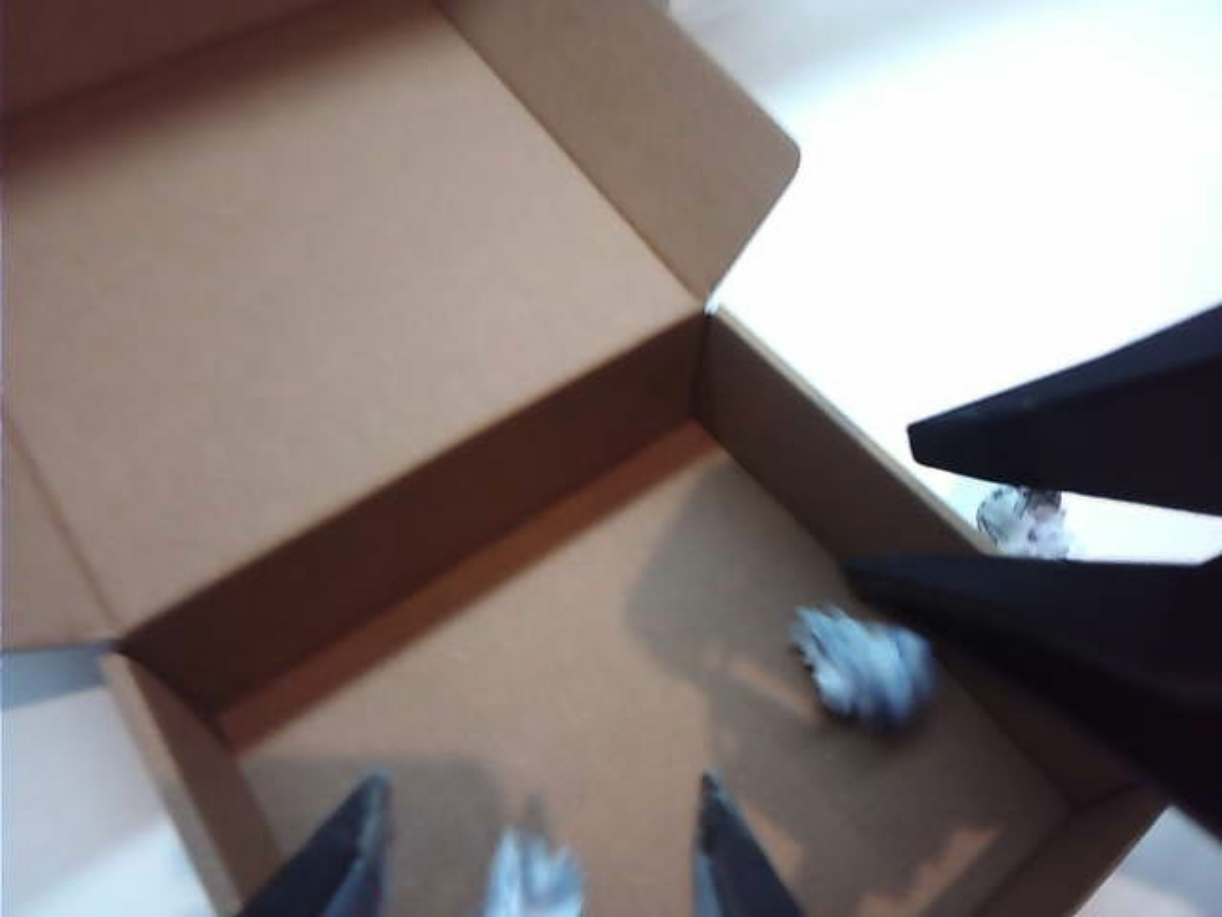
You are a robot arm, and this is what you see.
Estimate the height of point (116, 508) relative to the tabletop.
0.064 m
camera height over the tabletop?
0.273 m
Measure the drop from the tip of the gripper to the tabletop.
0.173 m
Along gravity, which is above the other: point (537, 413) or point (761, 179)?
point (761, 179)
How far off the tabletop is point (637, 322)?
0.061 m
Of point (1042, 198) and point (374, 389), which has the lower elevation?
point (1042, 198)
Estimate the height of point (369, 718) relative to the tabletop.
0.000 m
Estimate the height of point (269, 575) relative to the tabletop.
0.051 m
